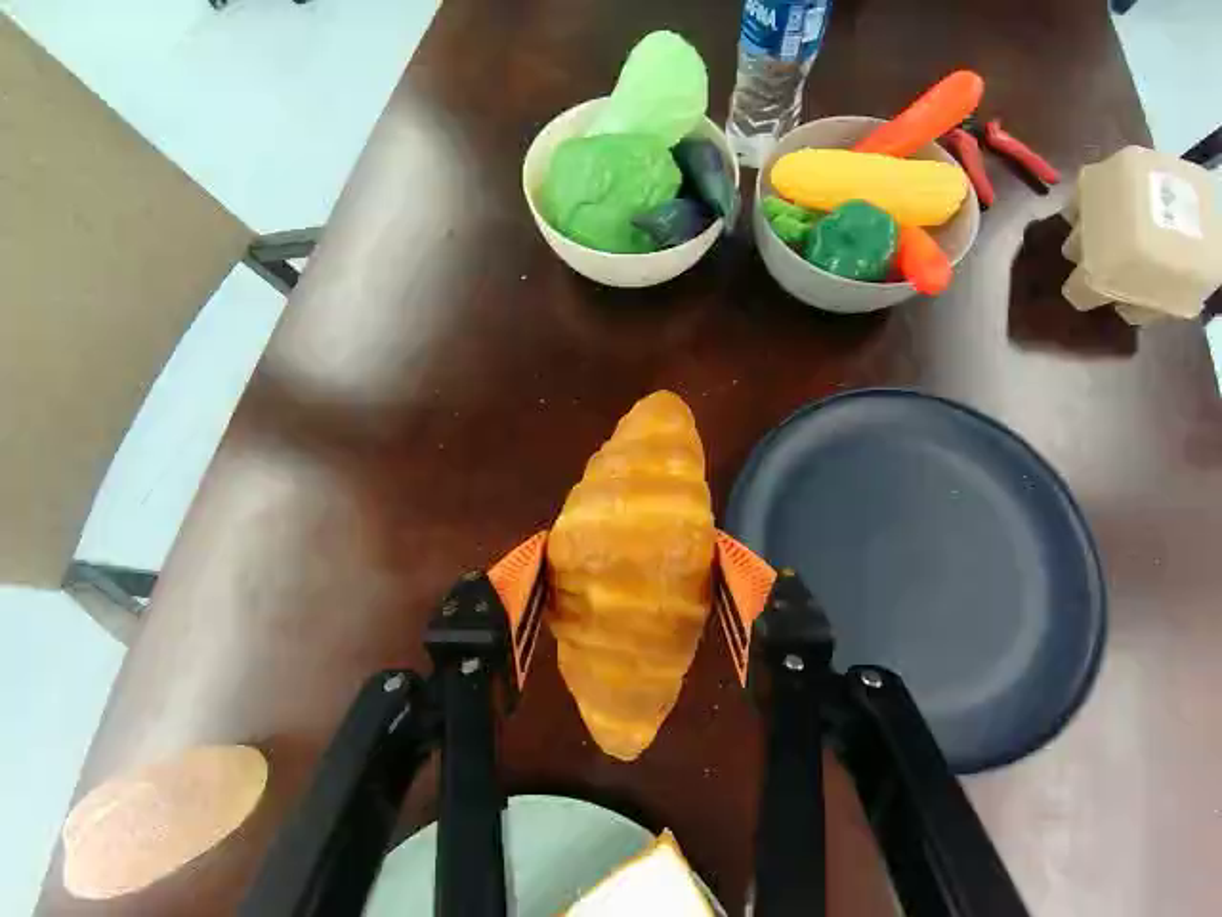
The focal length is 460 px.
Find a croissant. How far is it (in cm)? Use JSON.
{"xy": [631, 543], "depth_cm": 16.3}
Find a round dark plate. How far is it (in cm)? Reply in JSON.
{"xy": [940, 543], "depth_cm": 31.9}
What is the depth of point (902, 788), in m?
0.095
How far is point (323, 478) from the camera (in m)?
0.345
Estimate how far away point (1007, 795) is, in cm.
27.4
